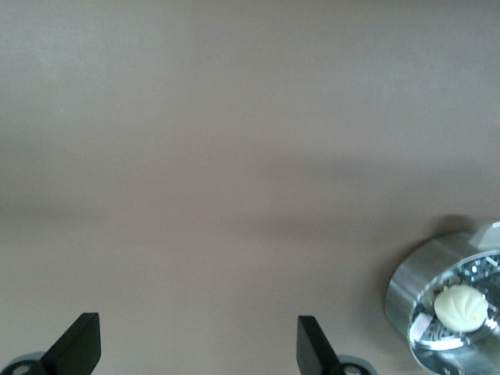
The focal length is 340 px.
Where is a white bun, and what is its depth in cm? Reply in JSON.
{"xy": [462, 306], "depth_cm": 54.9}
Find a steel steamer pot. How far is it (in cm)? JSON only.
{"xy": [410, 291], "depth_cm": 52.3}
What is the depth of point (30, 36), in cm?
45.7
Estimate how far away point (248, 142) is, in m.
0.51
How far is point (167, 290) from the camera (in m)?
0.58
